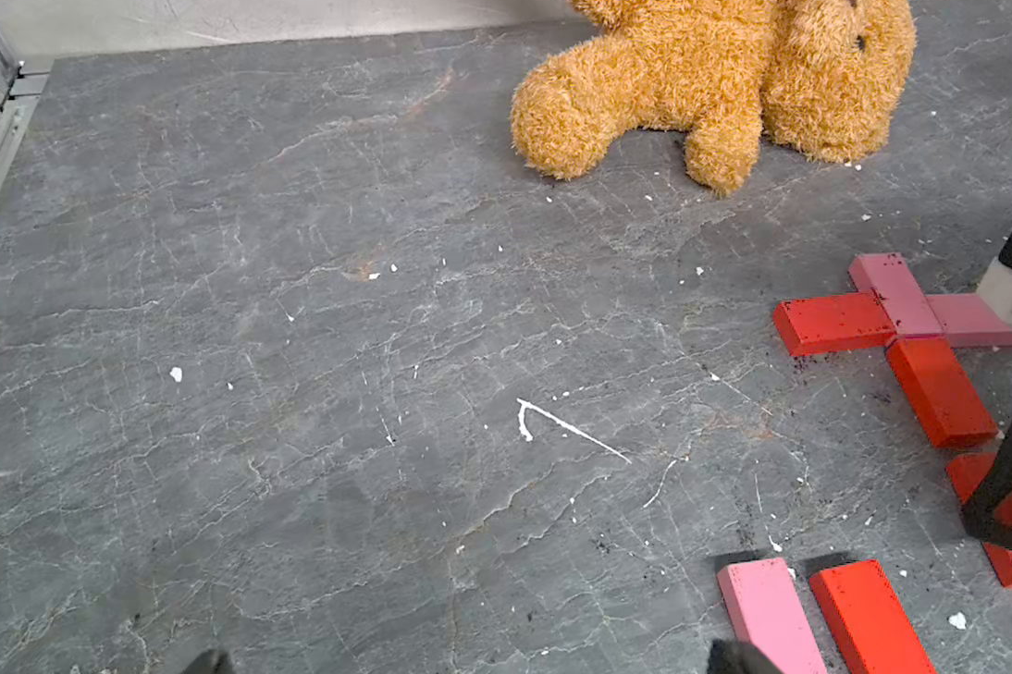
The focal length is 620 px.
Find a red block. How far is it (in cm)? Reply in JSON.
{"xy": [893, 669], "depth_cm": 26.6}
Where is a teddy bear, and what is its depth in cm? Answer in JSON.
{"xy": [726, 53], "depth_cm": 43.1}
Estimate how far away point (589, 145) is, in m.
0.399
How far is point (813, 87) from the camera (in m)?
0.425
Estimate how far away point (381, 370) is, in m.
0.362
